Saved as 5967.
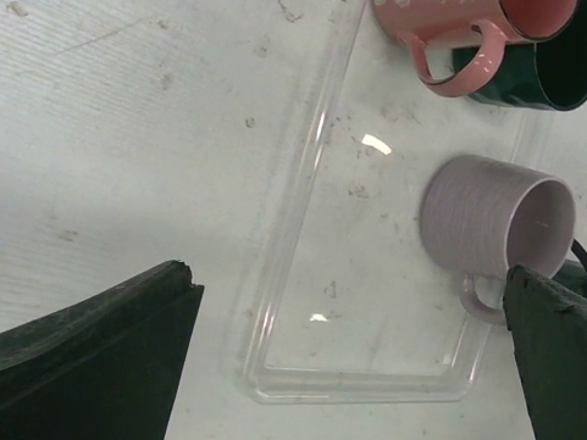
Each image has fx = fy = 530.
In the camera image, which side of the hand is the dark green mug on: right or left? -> right
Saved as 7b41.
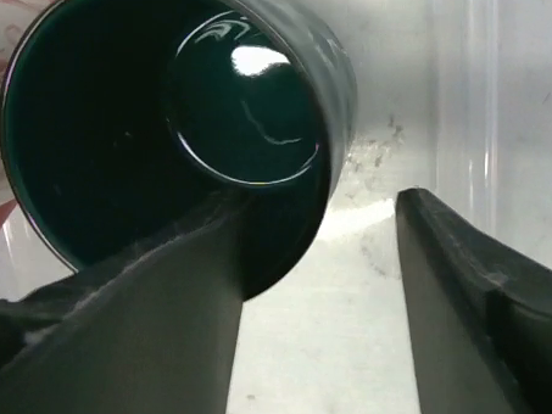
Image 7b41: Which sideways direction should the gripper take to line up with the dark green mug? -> left
